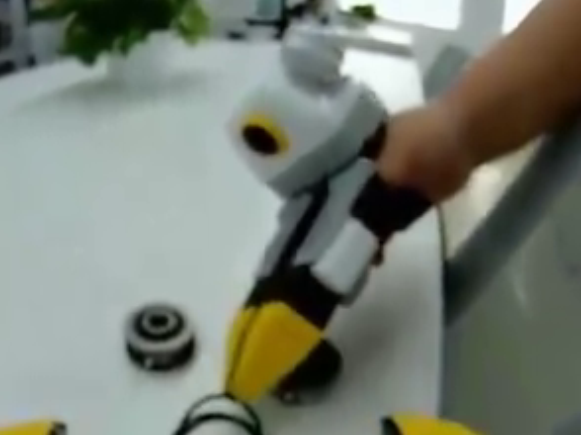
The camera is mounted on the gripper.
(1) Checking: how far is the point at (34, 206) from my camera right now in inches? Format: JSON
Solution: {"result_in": 14.5}
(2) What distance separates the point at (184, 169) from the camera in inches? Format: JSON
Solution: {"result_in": 18.5}
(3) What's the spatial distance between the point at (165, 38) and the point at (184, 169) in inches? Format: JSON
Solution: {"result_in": 18.8}
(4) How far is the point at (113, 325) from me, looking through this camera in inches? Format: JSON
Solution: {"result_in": 9.8}
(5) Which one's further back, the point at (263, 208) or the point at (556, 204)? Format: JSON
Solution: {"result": "point at (263, 208)"}
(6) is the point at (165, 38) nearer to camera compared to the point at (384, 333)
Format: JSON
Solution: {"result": false}
